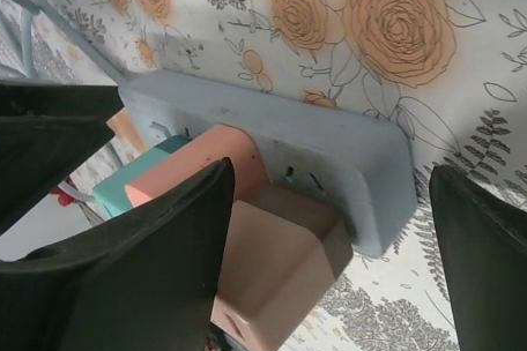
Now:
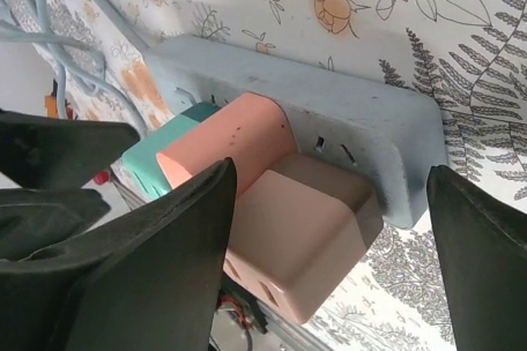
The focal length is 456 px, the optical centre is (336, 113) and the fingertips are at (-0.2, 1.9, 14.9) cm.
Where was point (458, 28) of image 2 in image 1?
[432, 149]
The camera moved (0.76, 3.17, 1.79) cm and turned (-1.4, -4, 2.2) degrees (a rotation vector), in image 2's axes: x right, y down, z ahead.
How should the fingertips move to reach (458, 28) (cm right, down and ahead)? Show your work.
Match in image 1: (432, 149)
Lens distortion: small
Without the rotation = (432, 149) rotated by (1.4, 4, -2.2) degrees = (467, 134)
Disparity in y = 134 - 28 = 106 px
Pixels from centre = 134 - 113 = 21 px
Depth = (focal length * move down - pixels from centre * move ahead) / disparity = (456 * 3.17 - 21 * 1.79) / 106 = (1445.52 - 37.59) / 106 = 1407.93 / 106 = 13.3 cm
Right of the camera = (x - centre x) * depth / focal length = (458 - 336) * 13.3 / 456 = 3.6 cm
Down from the camera = (y - centre y) * depth / focal length = (28 - 113) * 13.3 / 456 = -2.5 cm
From the fingertips = (right, down, depth) - fingertips = (3.6, -2.5, 13.3) - (-0.2, 1.9, 14.9) = (3.8, -4.4, -1.6) cm
Would closing now pinch that exact spot? no
